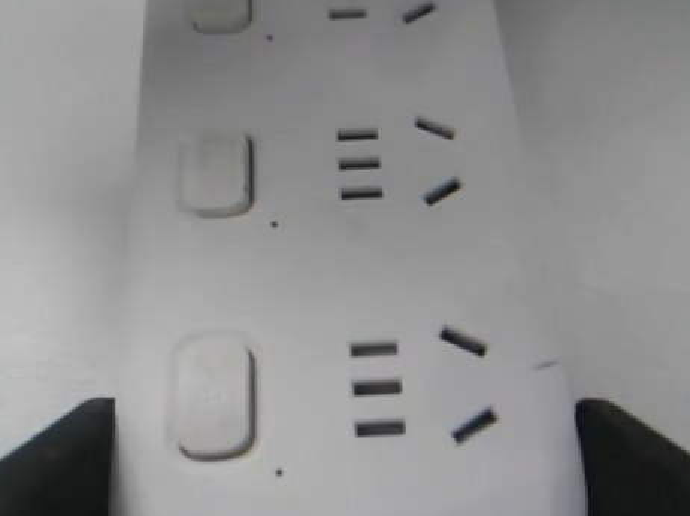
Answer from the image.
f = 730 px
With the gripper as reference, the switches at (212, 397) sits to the left.
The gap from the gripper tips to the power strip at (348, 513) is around 0.8 in.
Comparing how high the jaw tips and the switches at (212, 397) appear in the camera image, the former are lower.
